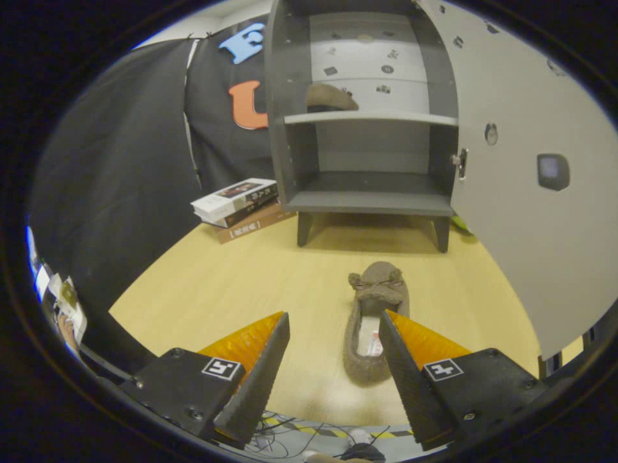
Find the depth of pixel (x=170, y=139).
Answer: 75.2 cm
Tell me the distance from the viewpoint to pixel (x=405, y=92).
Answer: 44.0 cm
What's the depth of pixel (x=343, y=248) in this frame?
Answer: 50.0 cm
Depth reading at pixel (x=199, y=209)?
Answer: 57.9 cm
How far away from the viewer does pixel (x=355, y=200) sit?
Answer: 42.6 cm
